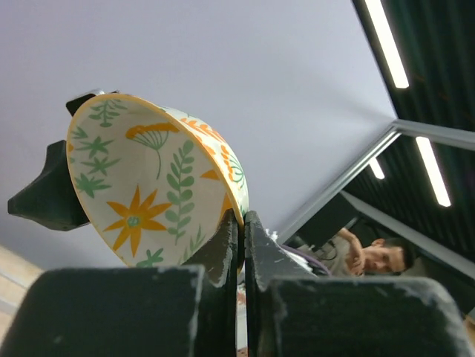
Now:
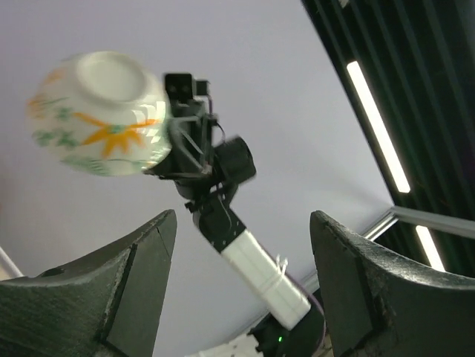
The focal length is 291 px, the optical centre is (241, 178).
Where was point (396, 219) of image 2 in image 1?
[399, 134]
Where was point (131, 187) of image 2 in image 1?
hidden
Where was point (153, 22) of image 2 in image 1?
out of view
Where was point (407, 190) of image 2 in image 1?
[405, 85]
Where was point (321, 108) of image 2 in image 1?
[320, 14]
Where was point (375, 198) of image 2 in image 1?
[378, 112]
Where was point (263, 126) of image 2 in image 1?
[252, 45]
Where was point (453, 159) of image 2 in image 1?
[458, 46]
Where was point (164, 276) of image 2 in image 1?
on the gripper
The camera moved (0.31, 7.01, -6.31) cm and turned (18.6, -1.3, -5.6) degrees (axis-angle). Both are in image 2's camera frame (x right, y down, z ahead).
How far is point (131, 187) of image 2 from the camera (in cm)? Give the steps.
Match in image 1: hidden, so can't triangulate
Estimated depth ≈ 70.8 cm
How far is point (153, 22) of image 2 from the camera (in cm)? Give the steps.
Match in image 1: out of view, so can't triangulate
Estimated depth ≈ 69.5 cm
